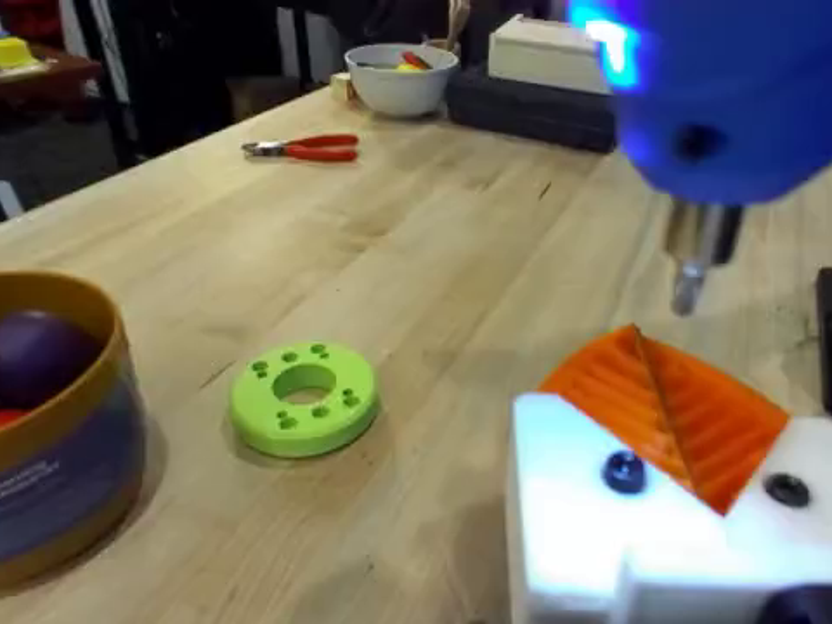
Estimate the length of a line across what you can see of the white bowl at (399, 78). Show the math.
Actual size ≈ 12.5 cm
Opposite edges: (351, 80), (446, 80)
Size in the image = 446 − 351 = 95 px
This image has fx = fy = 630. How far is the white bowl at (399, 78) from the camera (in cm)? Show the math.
Depth = focal length × actual size ÷ size in the image = 630 × 12.5 ÷ 95 = 82.9 cm
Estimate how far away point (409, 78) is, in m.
0.809
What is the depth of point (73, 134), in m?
3.168
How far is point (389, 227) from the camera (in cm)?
60.3
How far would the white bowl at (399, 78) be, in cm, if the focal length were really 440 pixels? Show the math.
Depth = focal length × actual size ÷ size in the image = 440 × 12.5 ÷ 95 = 57.9 cm
